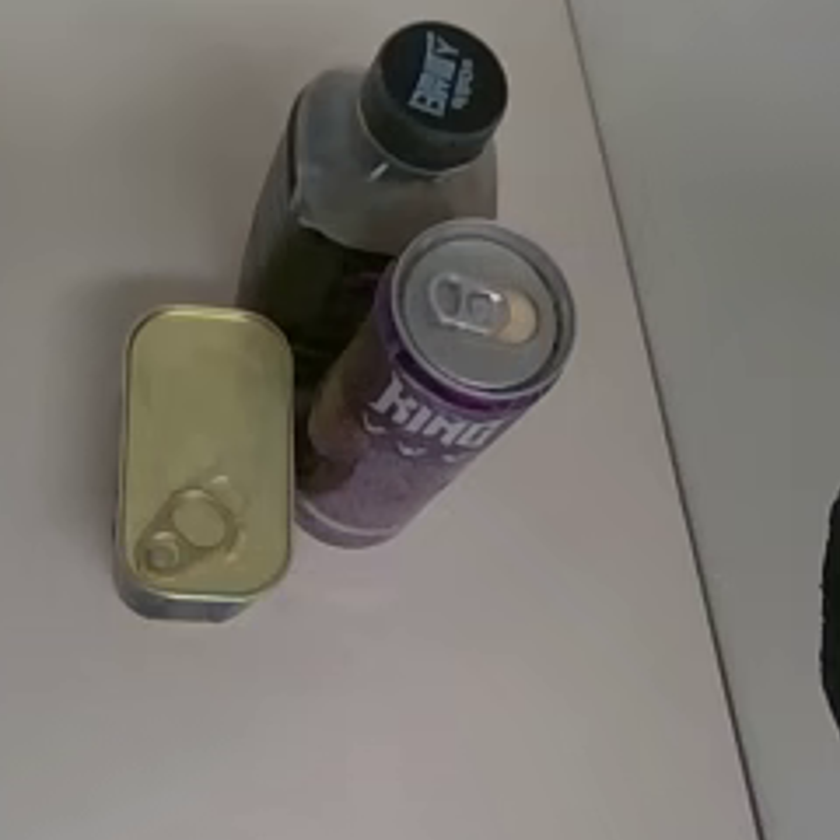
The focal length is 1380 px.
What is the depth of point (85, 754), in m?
0.451
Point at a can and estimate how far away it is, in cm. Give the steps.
Position in the image: (460, 348)
Endpoints: (362, 329), (484, 450)
Span in the image = √((484 − 362)² + (450 − 329)²) = 172 px
Actual span ≈ 5.0 cm
Distance from the camera = focal length × actual span ÷ span in the image = 1380 × 5.0 ÷ 172 = 40.1 cm
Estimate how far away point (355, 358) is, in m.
0.406
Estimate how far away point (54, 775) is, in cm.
44.6
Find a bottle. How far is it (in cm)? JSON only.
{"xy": [390, 145], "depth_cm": 39.1}
